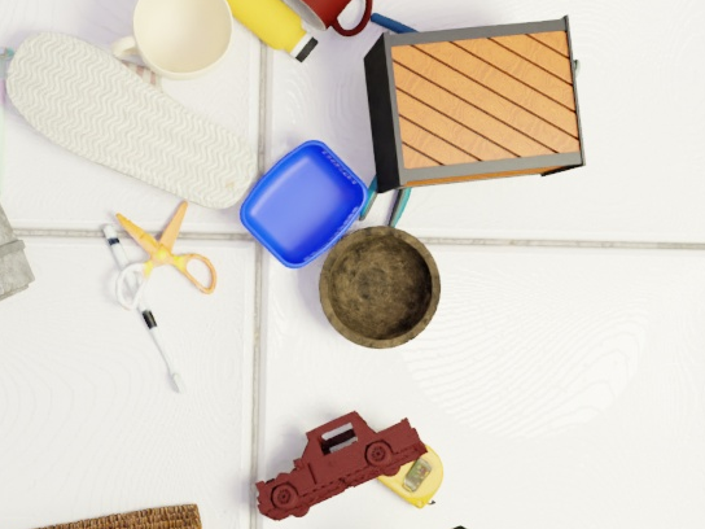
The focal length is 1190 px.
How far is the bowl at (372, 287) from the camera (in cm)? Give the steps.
Opposite edges: (318, 287), (441, 287)
Actual size across the view ≈ 12.3 cm
Size in the image = 441 − 318 = 123 px
Distance = focal length × actual size / size in the image = 1190 × 12.3 / 123 = 119.0 cm
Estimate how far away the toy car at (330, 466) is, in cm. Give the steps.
Opposite edges: (257, 505), (417, 432)
Actual size across the view ≈ 17.4 cm
Size in the image = √((417 − 257)² + (505 − 432)²) = 176 px
Distance = focal length × actual size / size in the image = 1190 × 17.4 / 176 = 117.6 cm
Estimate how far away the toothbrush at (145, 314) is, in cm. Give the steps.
Opposite edges: (113, 224), (175, 392)
Actual size across the view ≈ 18.0 cm
Size in the image = √((175 − 113)² + (392 − 224)²) = 179 px
Distance = focal length × actual size / size in the image = 1190 × 18.0 / 179 = 119.7 cm
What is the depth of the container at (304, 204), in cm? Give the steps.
Opposite edges: (262, 246), (345, 163)
Actual size across the view ≈ 11.7 cm
Size in the image = √((345 − 262)² + (246 − 163)²) = 117 px
Distance = focal length × actual size / size in the image = 1190 × 11.7 / 117 = 119.0 cm
